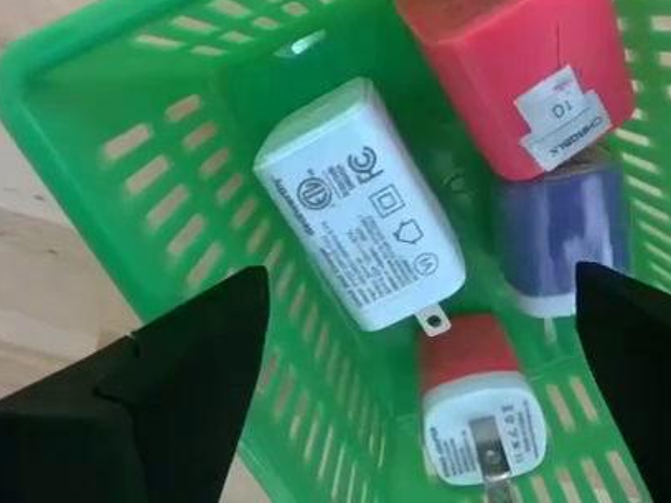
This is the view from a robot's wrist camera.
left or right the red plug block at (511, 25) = Right
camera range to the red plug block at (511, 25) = 4 inches
